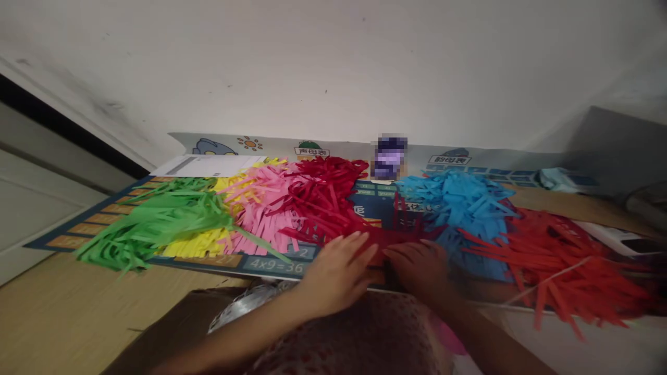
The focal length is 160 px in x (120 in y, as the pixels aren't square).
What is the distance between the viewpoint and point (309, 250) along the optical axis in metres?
0.370

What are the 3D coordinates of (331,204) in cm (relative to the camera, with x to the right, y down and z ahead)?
(-1.6, 5.9, 43.6)

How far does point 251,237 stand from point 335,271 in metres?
0.240

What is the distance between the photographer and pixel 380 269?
1.140 ft

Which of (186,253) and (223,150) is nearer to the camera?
(186,253)

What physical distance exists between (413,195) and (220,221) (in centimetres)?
51.9

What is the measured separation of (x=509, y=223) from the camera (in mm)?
396

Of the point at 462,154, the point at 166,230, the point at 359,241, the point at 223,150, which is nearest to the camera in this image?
the point at 359,241

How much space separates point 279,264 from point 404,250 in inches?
10.01

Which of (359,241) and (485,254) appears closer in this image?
(359,241)

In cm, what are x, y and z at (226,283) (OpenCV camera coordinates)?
(-64.8, 75.1, 96.1)

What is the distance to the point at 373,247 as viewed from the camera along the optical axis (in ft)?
0.887

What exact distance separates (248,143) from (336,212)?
1.591 ft

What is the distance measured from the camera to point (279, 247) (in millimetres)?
369

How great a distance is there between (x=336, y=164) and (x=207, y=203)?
38.9cm

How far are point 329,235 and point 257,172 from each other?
307mm

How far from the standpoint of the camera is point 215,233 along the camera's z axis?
383 mm

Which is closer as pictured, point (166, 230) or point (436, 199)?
point (166, 230)

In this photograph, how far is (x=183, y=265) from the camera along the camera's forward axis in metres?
0.347

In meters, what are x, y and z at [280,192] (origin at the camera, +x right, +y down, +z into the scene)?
(-0.165, 0.020, 0.475)

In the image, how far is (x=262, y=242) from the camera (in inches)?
14.84

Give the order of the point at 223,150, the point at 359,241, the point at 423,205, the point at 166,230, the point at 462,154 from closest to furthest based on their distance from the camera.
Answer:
the point at 359,241, the point at 166,230, the point at 423,205, the point at 462,154, the point at 223,150

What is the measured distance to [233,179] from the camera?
505mm
